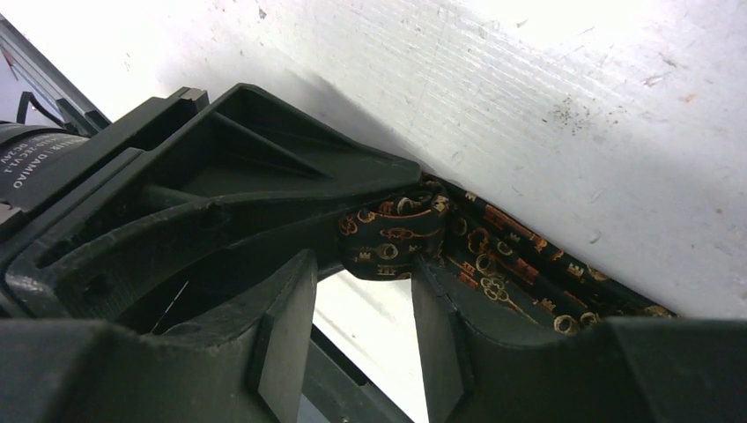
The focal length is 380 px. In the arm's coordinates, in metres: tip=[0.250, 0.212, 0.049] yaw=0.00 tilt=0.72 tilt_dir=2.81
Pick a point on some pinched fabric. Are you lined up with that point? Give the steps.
Pinched fabric: at (437, 224)
Going straight down, the gripper lands at: (365, 255)
Offset right in the picture ≈ 0.018 m
Offset up in the picture ≈ 0.011 m
Picture right, in the arm's axes = (cos(yaw), sin(yaw)) = (cos(0.00), sin(0.00)) = (1.000, 0.000)
Picture up, in the arm's axes = (-sin(yaw), cos(yaw)) = (0.000, 1.000)
Move = offset right × picture right + offset up × picture up = 0.018 × (1.000, 0.000) + 0.011 × (0.000, 1.000) = (0.018, 0.011) m
New position = tip + move = (0.250, 0.212) + (0.018, 0.011) = (0.268, 0.223) m
Distance to move = √(0.018² + 0.011²) = 0.021 m
Lined up (within 0.02 m)? 0.021 ≥ 0.02, so no
